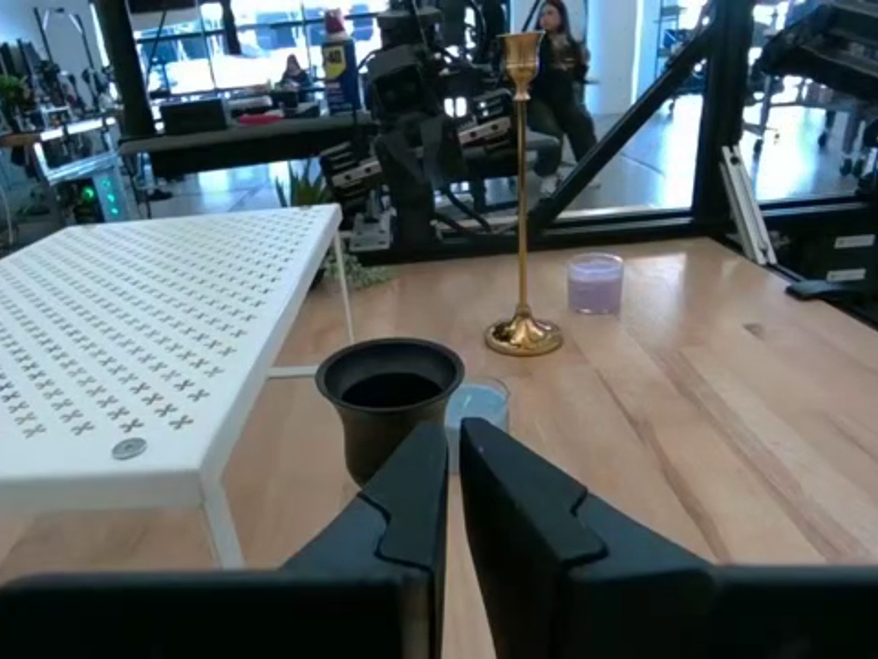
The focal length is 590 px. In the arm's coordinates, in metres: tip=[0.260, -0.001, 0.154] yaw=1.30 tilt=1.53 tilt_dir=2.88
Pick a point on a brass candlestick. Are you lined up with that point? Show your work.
Brass candlestick: pixel (522, 337)
Going straight down, the gripper lands: below the picture
Error right in the picture ≈ 0.083 m
Error up in the picture ≈ 0.366 m
Picture right, in the arm's axes = (cos(yaw), sin(yaw)) = (cos(1.30), sin(1.30)) = (0.267, 0.964)
Picture up, in the arm's axes = (-sin(yaw), cos(yaw)) = (-0.964, 0.267)
Move = error right * picture right + error up * picture up = 0.083 * (0.267, 0.964) + 0.366 * (-0.964, 0.267) = (-0.331, 0.178) m
Target = tip + move = (0.260, -0.001) + (-0.331, 0.178) = (-0.071, 0.177) m
Length of the move = sqrt((-0.331)^2 + 0.178^2) = 0.376 m
Lined up (within 0.02 m)? 0.376 >= 0.02, so no
